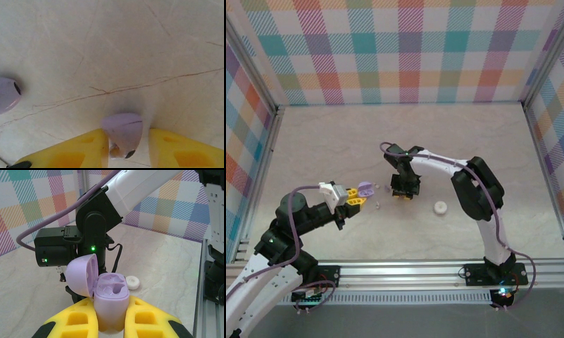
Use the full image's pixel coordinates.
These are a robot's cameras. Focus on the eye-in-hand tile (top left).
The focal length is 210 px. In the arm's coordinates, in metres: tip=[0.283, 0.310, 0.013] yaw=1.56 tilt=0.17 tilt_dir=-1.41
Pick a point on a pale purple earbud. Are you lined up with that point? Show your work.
Pale purple earbud: at (123, 132)
Spot straight below the gripper: (128, 139)
Offset right in the picture ~ -0.001 m
Offset up in the picture ~ 0.010 m
Picture right, in the arm's axes = (cos(yaw), sin(yaw)) = (cos(1.56), sin(1.56)) = (0.011, 1.000)
Picture up, in the arm's axes = (-sin(yaw), cos(yaw)) = (-1.000, 0.011)
Move = offset right * picture right + offset up * picture up = -0.001 * (0.011, 1.000) + 0.010 * (-1.000, 0.011) = (-0.010, -0.001) m
Target = tip + move = (0.283, 0.310) + (-0.010, -0.001) = (0.273, 0.309) m
Length of the move = sqrt((-0.010)**2 + (-0.001)**2) = 0.010 m
Lined up (within 0.02 m)? 0.010 < 0.02, so yes
